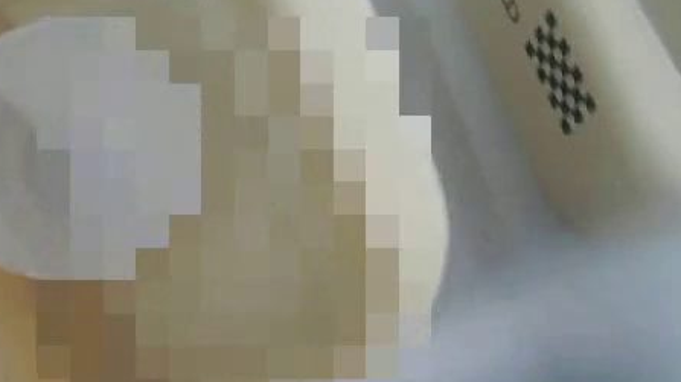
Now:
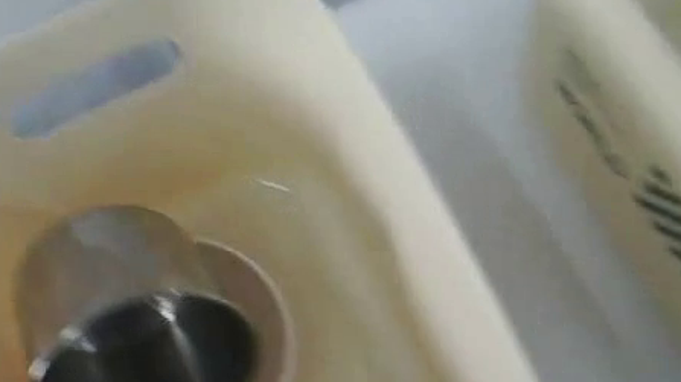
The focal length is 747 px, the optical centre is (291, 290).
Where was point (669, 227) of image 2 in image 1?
[550, 74]
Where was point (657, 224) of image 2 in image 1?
[540, 72]
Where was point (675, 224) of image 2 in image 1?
[556, 70]
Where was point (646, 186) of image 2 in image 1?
[536, 32]
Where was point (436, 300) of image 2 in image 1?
[338, 112]
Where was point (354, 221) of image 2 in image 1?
[263, 39]
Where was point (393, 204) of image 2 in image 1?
[309, 12]
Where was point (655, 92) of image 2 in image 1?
out of view
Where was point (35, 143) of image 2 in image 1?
out of view
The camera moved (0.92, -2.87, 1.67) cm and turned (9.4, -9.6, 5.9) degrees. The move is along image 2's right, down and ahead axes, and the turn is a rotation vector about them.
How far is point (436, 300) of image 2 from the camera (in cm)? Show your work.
In image 1: (338, 112)
Lens distortion: small
Corrected for the turn = (338, 112) rotated by (-9.4, 9.6, -5.9) degrees = (451, 225)
Disparity in y = 225 - 300 = -75 px
Pixels from centre = 225 - 290 = -65 px
Depth = (focal length * move down - pixels from centre * move ahead) / disparity = (747 * (-2.87) - (-65) * 1.67) / (-75) = (-2143.89 - (-108.55)) / (-75) = -2035.34 / (-75) = 27.1 cm
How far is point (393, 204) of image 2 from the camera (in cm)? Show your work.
In image 1: (309, 12)
Lens distortion: small
Corrected for the turn = (309, 12) rotated by (-9.4, 9.6, -5.9) degrees = (410, 135)
Disparity in y = 135 - 204 = -69 px
Pixels from centre = 135 - 290 = -155 px
Depth = (focal length * move down - pixels from centre * move ahead) / disparity = (747 * (-2.87) - (-155) * 1.67) / (-69) = (-2143.89 - (-258.85)) / (-69) = -1885.04 / (-69) = 27.3 cm
